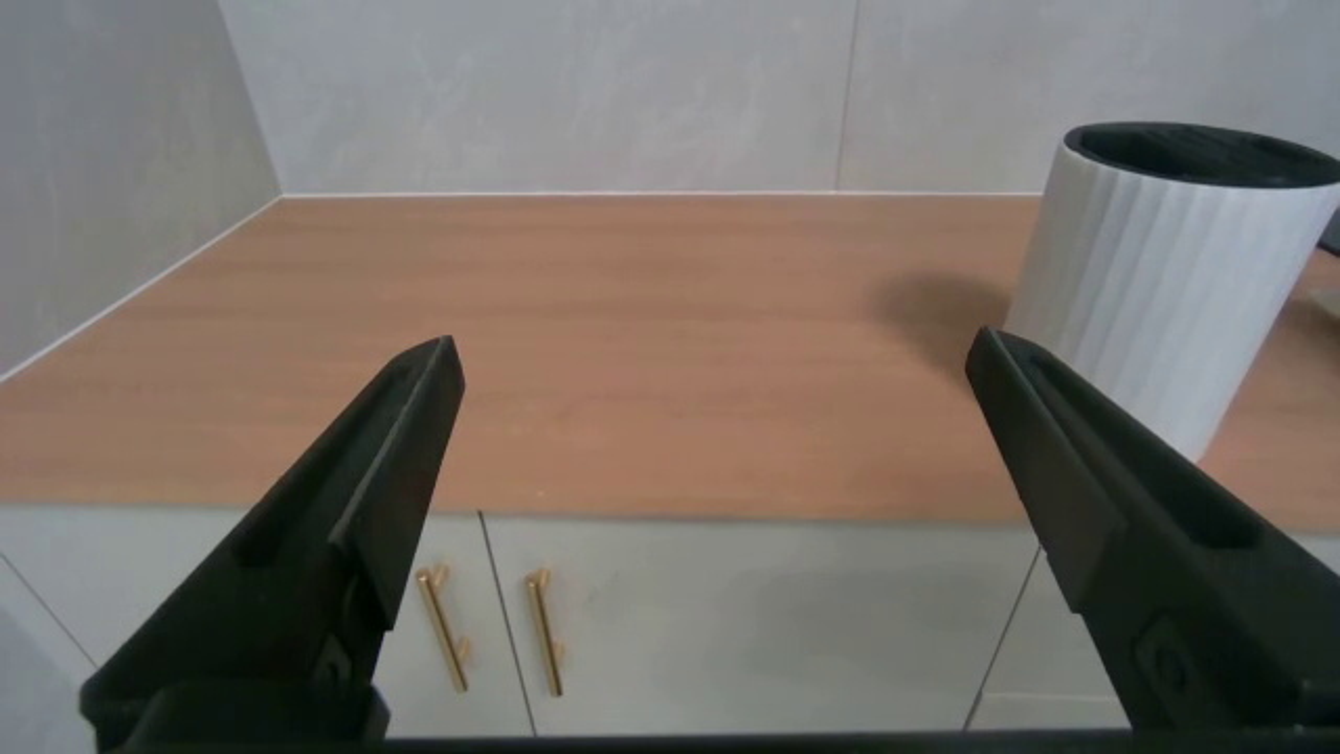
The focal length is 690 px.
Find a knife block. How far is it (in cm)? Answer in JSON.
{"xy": [1167, 264], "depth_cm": 37.7}
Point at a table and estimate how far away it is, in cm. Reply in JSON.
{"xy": [627, 334], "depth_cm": 62.4}
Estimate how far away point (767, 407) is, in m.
0.52
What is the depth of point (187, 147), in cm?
78.8
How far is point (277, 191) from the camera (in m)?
0.95
